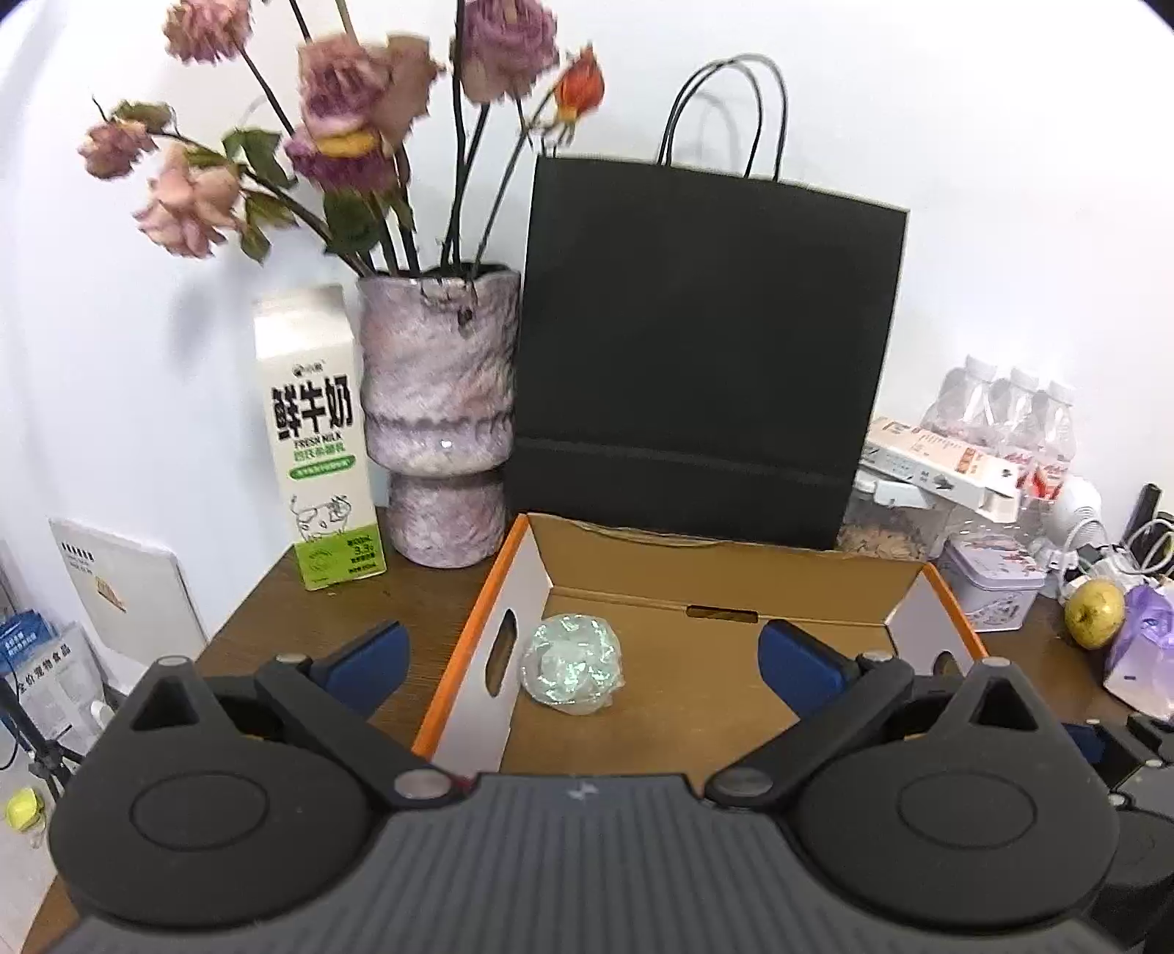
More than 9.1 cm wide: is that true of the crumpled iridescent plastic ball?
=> Nope.
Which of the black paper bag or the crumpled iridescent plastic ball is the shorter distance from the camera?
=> The crumpled iridescent plastic ball.
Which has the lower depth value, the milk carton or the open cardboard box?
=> The open cardboard box.
